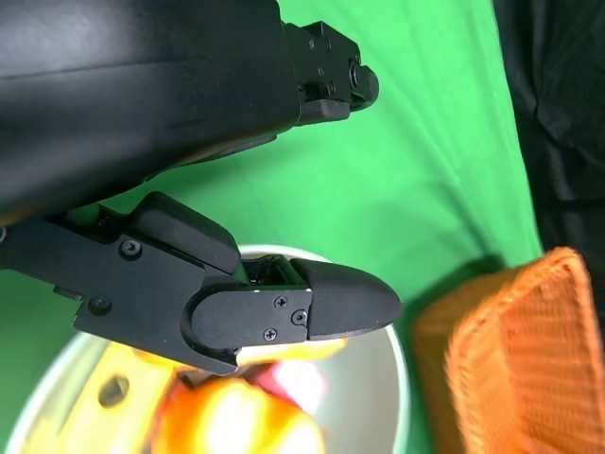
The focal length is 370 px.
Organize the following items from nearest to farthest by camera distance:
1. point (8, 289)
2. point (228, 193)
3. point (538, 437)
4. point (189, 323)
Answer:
1. point (189, 323)
2. point (8, 289)
3. point (228, 193)
4. point (538, 437)

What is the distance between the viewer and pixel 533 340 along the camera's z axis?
39.5 cm

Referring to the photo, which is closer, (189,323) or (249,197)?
(189,323)

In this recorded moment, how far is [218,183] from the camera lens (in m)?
0.26

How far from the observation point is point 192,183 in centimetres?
24.8

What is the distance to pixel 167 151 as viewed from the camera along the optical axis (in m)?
0.07

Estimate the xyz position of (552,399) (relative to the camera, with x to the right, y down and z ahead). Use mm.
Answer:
(267, 189, 400)

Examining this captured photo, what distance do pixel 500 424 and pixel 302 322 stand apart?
406 millimetres

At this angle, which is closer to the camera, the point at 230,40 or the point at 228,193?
the point at 230,40

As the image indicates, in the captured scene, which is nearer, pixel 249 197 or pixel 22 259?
pixel 22 259

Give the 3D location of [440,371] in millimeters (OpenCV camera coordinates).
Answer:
(107, 118, 301)

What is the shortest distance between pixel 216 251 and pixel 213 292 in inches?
0.49

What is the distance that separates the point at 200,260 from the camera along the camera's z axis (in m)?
0.11

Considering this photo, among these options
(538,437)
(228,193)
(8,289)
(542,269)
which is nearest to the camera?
(8,289)

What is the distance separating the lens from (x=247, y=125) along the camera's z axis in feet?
0.29

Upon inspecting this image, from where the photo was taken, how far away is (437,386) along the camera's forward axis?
318 mm

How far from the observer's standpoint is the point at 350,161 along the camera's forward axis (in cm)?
30.7

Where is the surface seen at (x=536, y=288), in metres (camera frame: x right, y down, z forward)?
(0.232, 0.062, 0.374)

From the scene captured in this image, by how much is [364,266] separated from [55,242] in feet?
0.86

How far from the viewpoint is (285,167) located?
0.28 meters

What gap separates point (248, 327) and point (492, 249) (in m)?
0.36

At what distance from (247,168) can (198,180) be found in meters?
0.04

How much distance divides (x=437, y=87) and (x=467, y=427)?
11.40 inches
